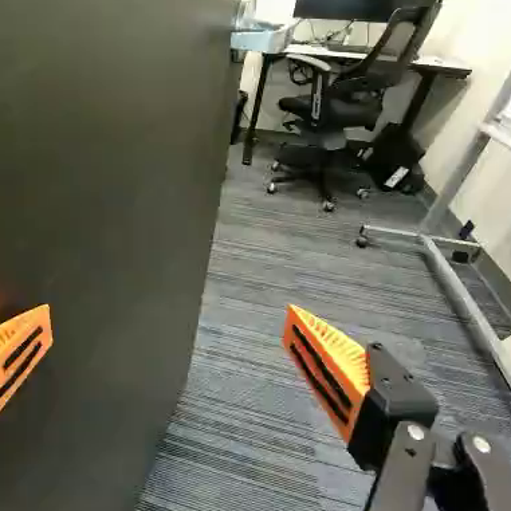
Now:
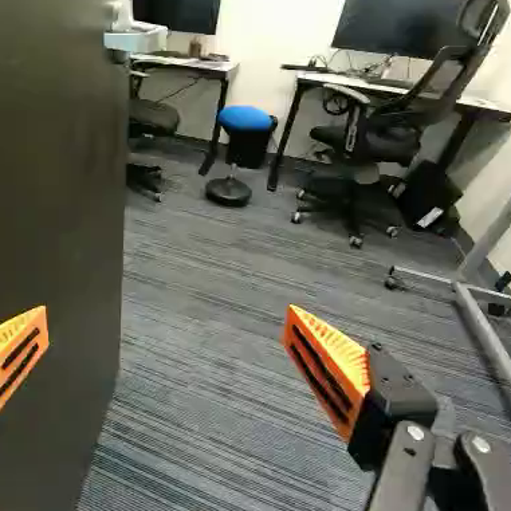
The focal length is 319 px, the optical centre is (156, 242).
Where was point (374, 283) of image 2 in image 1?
[347, 243]
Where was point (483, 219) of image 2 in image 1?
[444, 173]
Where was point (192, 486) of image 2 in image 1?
[188, 439]
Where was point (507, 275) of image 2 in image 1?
[469, 224]
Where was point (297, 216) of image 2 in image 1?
[272, 187]
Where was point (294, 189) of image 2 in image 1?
[268, 161]
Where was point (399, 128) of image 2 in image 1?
[361, 92]
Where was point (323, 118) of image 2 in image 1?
[291, 89]
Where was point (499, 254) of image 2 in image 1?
[460, 204]
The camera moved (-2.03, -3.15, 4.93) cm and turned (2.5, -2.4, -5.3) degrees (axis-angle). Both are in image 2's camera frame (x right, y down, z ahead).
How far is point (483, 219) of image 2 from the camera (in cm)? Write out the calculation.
Same point in image 1: (444, 173)
Lens distortion: too large to triangulate
Estimated depth: about 182.8 cm
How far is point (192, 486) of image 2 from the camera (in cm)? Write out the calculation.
Same point in image 1: (188, 439)
Lens distortion: small
Without the rotation = (188, 439) rotated by (-2.5, 2.4, 5.3) degrees = (183, 462)
Parallax in y = 462 - 486 = -24 px
Pixels from centre = 462 - 242 = 220 px
Depth = (focal length * move down - pixels from centre * move ahead) / parallax = (319 * (-3.15) - 220 * 4.93) / (-24) = (-1004.85 - 1084.6) / (-24) = -2089.45 / (-24) = 87.1 cm
